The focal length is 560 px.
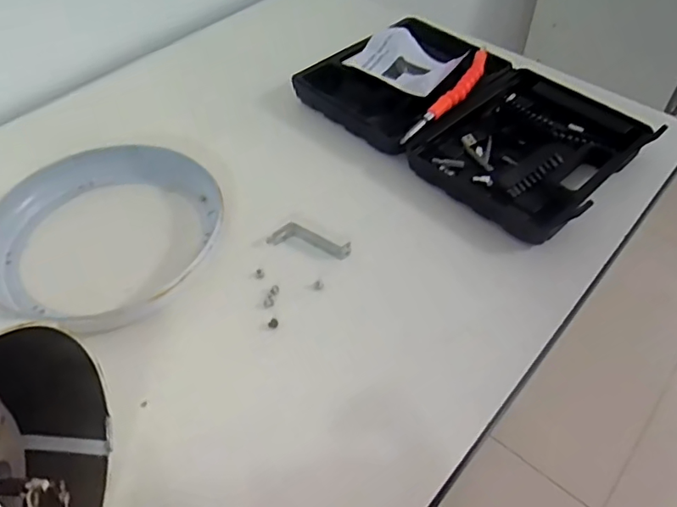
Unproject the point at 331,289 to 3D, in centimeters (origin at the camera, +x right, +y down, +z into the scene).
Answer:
(-0.6, 3.1, 47.9)

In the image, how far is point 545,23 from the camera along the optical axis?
48.37 inches

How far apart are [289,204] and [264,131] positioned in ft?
0.335

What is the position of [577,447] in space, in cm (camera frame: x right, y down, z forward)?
(47.5, 38.6, 111.2)

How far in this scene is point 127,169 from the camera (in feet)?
1.835

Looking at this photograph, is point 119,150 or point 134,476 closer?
point 134,476

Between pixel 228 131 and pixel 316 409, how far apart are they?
12.72 inches

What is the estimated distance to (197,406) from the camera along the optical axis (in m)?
0.412

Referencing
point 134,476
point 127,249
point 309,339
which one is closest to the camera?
point 134,476

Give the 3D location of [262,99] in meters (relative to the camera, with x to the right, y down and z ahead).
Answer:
(-0.084, -0.171, 0.623)

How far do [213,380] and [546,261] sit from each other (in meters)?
0.304

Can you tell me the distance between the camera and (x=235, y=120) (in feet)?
1.986

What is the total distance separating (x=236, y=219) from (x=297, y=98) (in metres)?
0.179

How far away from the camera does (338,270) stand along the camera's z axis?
49.0 cm

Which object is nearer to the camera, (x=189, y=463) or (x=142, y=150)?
(x=189, y=463)

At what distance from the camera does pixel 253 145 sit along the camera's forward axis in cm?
58.5

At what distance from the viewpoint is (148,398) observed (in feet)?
1.357

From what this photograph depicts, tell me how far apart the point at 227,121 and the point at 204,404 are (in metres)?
0.318

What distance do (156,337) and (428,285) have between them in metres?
0.228

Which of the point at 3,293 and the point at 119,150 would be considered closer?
the point at 3,293

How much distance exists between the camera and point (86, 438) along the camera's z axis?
0.362m

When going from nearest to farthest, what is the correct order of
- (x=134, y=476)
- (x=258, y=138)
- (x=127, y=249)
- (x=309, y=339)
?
(x=134, y=476) → (x=309, y=339) → (x=127, y=249) → (x=258, y=138)

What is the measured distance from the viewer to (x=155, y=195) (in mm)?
549
